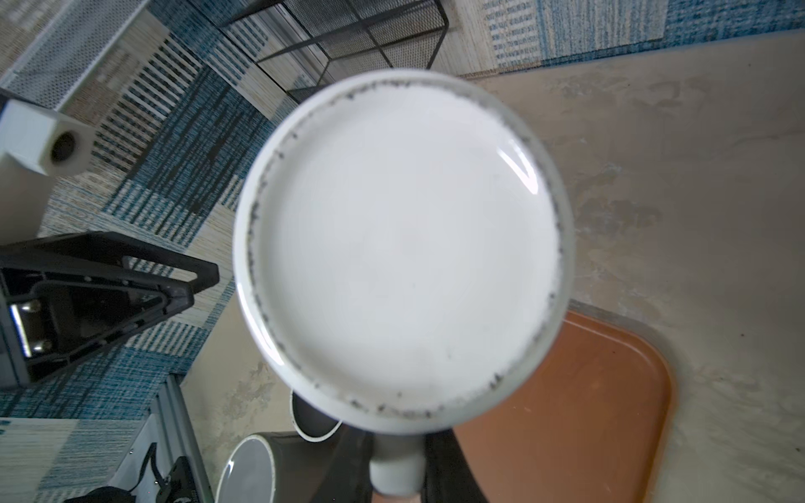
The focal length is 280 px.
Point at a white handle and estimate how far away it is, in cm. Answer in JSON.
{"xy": [398, 456], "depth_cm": 6.5}
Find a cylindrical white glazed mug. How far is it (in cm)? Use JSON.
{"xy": [401, 428], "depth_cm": 6.0}
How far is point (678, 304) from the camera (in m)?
0.216
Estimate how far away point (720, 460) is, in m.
0.176
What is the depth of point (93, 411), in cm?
55.8
